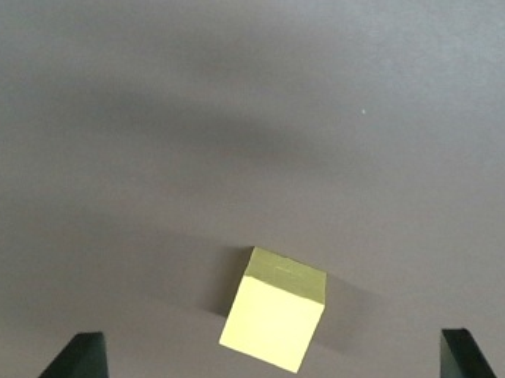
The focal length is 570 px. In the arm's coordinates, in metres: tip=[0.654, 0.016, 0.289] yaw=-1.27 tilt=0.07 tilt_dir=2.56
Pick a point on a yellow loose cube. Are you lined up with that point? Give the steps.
Yellow loose cube: pixel (272, 309)
Going straight down, the gripper lands at: (316, 147)
Offset right in the picture: about -0.031 m
Offset up in the picture: about -0.110 m
Picture right, in the arm's axes = (cos(yaw), sin(yaw)) = (cos(-1.27), sin(-1.27)) = (0.296, -0.955)
Picture up, in the arm's axes = (-sin(yaw), cos(yaw)) = (0.955, 0.296)
Move = offset right * picture right + offset up * picture up = -0.031 * (0.296, -0.955) + (-0.110) * (0.955, 0.296) = (-0.114, -0.003) m
Goal = tip + move = (0.654, 0.016) + (-0.114, -0.003) = (0.540, 0.013) m
Distance to move = sqrt((-0.114)^2 + (-0.003)^2) = 0.114 m
Lined up (within 0.02 m)? 0.114 >= 0.02, so no
